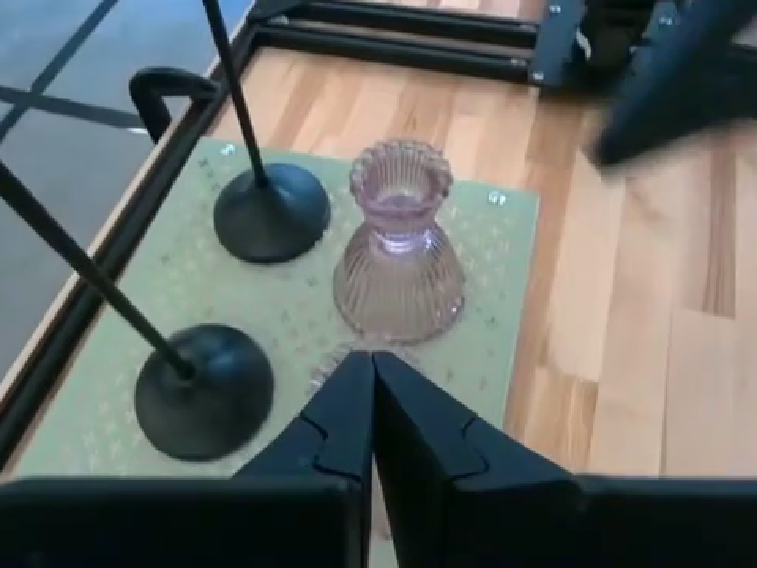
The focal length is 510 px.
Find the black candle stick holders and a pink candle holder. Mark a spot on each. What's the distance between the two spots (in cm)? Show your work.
Black candle stick holders: at (205, 392), depth ~ 23.7 cm
Pink candle holder: at (398, 245), depth ~ 21.9 cm
Difference across the image ~ 10.9 cm
Depth difference = 23.7 - 21.9 = 1.8 cm
Distance = sqrt(difference across the image**2 + depth difference**2) = sqrt(10.9**2 + 1.8**2) = 11.0 cm
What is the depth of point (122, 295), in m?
0.172
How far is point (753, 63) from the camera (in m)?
0.110
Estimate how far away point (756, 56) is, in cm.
11.0
